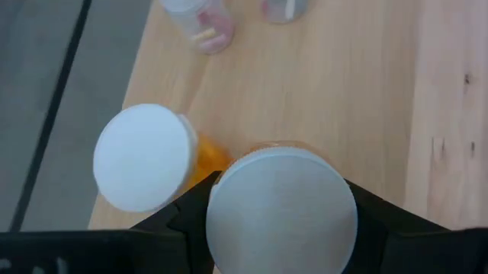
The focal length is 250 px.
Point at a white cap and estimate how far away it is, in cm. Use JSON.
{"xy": [282, 213], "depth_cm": 7.2}
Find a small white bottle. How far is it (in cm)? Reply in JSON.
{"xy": [202, 18], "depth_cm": 15.5}
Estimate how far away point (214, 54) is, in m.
0.179
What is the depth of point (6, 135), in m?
1.414
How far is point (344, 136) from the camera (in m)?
0.147
